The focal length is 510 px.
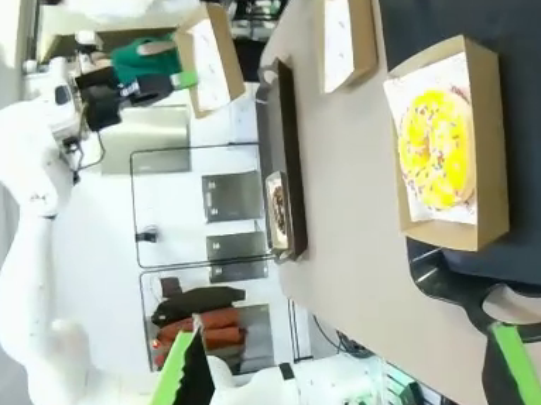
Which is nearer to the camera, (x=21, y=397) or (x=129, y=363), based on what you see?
(x=21, y=397)

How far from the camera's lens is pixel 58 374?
85.3 centimetres

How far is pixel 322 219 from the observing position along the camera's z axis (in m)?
0.822

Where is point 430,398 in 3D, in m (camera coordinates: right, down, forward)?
(0.261, 0.332, 0.788)

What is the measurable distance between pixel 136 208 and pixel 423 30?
13.210ft

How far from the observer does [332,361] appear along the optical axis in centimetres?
105.2

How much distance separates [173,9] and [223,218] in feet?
7.574

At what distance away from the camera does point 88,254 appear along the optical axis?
413.8 cm

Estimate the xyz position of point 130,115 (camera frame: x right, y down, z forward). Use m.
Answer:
(-1.219, -0.747, 4.291)

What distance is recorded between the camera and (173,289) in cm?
423.8

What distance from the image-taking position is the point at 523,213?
0.315 m

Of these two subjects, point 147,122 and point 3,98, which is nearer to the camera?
point 3,98

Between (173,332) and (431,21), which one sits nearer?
(431,21)

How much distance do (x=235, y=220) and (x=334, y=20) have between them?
3.801 m

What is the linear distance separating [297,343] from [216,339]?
753 millimetres

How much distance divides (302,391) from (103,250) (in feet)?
11.400

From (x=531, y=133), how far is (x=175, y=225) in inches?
162.05

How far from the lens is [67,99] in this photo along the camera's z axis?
0.661 m

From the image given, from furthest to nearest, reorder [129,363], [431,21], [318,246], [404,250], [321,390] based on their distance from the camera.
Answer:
[129,363], [321,390], [318,246], [404,250], [431,21]

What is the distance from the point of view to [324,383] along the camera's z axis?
1014 mm

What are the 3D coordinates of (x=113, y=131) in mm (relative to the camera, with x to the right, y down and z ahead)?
(-1356, -597, 4254)

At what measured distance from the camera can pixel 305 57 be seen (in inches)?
33.20

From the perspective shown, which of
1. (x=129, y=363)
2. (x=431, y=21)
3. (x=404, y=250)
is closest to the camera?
(x=431, y=21)
